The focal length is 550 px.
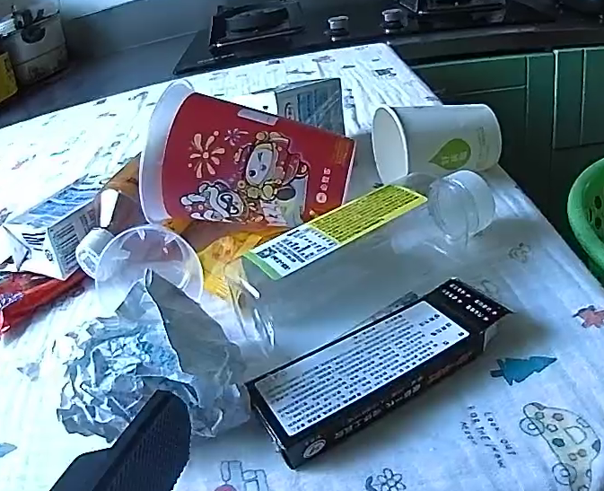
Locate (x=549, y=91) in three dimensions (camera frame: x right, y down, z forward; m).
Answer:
(0.460, -0.296, 0.943)

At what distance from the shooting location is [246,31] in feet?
3.595

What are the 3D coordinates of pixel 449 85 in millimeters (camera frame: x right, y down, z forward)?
(256, -286, 932)

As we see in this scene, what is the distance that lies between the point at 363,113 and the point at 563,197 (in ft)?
2.294

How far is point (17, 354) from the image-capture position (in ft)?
1.083

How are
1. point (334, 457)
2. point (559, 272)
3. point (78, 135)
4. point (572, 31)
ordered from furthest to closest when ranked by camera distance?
point (572, 31) > point (78, 135) > point (559, 272) > point (334, 457)

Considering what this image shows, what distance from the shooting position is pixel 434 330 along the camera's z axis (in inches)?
10.09

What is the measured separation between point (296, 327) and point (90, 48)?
130.4 cm

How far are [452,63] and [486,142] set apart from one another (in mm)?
592

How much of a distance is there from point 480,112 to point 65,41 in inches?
50.53

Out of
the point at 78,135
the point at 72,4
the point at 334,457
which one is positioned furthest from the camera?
the point at 72,4

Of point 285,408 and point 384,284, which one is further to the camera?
point 384,284

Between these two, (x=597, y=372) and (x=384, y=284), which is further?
(x=384, y=284)

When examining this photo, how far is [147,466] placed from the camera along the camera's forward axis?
9.6cm

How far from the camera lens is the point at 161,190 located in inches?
12.22

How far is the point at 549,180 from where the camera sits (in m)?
1.051

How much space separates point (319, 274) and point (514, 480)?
0.134 meters

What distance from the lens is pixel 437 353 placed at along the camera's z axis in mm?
242

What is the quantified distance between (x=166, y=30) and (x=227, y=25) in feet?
1.096

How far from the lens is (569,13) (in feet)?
3.231

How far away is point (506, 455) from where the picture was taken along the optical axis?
0.208 m

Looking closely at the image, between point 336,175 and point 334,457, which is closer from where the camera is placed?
point 334,457

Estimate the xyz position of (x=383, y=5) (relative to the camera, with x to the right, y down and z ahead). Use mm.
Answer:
(179, -575, 1231)
